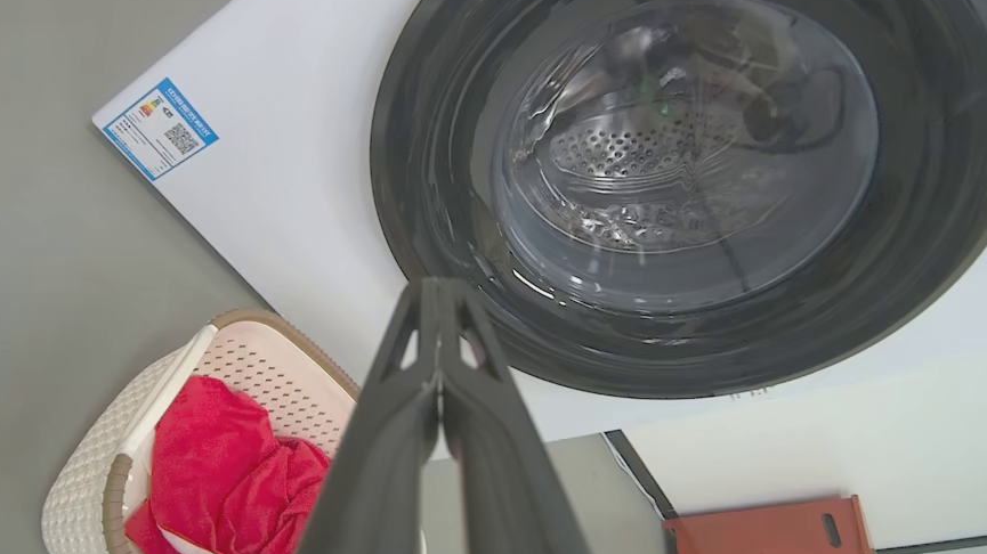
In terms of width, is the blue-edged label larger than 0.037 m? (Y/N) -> Y
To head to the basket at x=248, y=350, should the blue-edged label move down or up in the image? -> down
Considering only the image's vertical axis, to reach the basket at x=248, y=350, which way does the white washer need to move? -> down
